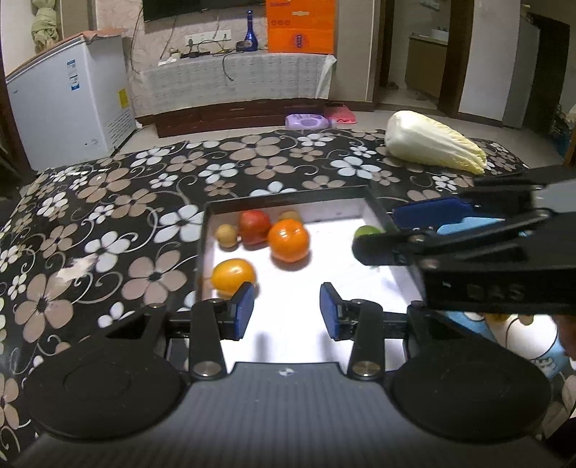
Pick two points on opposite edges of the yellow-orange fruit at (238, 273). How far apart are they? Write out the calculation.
Actual size ≈ 3.7 cm
Edges: (212, 286), (253, 267)
Apparent size = √((253 − 212)² + (286 − 267)²) = 45 px
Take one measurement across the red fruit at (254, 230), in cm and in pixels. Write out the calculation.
Actual size ≈ 3.6 cm
Edges: (254, 209), (254, 246)
Apparent size = 246 − 209 = 37 px
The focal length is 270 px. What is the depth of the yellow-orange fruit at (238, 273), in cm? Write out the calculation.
Depth = focal length × actual size ÷ apparent size = 270 × 3.7 ÷ 45 = 22.2 cm
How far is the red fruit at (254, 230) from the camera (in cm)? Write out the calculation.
Depth = focal length × actual size ÷ apparent size = 270 × 3.6 ÷ 37 = 26.3 cm
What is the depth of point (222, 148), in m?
0.450
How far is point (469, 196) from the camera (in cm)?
13.9
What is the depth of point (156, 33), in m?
1.429
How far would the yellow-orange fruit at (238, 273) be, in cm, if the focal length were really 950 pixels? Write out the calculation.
Depth = focal length × actual size ÷ apparent size = 950 × 3.7 ÷ 45 = 78.1 cm
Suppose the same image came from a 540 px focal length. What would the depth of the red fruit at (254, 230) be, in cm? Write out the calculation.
Depth = focal length × actual size ÷ apparent size = 540 × 3.6 ÷ 37 = 52.5 cm
